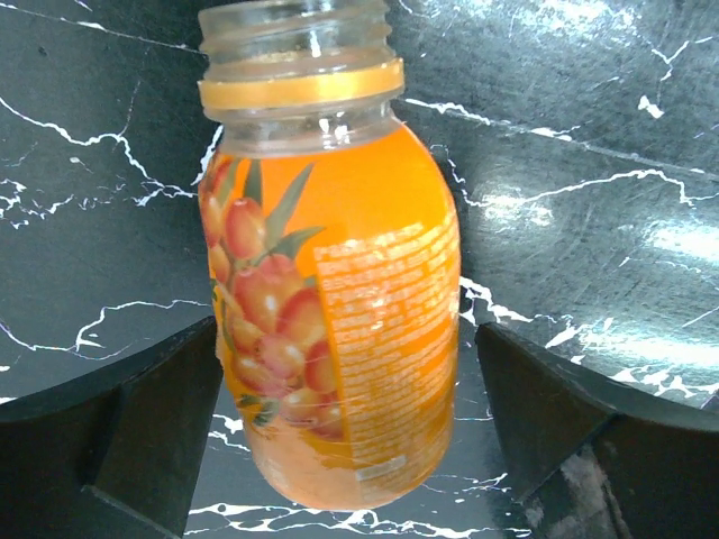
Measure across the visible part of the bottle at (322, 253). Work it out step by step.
Physical size: about 5.6 cm
Opposite edges: (210, 267), (459, 237)
Size in the image = sqrt((459 - 210)^2 + (267 - 237)^2) = 251 px
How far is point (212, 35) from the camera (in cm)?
8.6
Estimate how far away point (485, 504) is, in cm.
22.4
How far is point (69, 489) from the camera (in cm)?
6.9
